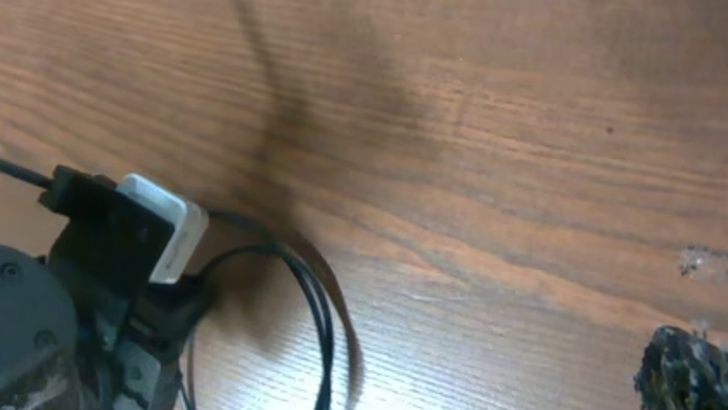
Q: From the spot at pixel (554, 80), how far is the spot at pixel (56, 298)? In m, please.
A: About 0.269 meters.
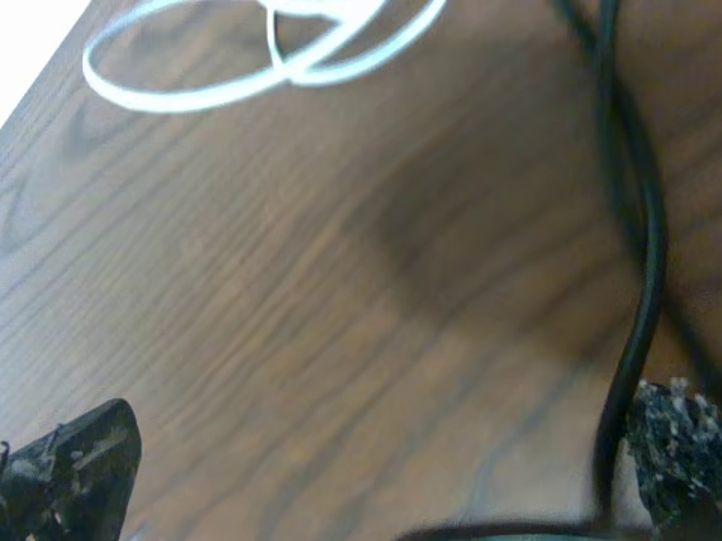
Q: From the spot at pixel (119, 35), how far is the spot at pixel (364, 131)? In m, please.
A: About 0.192 meters.
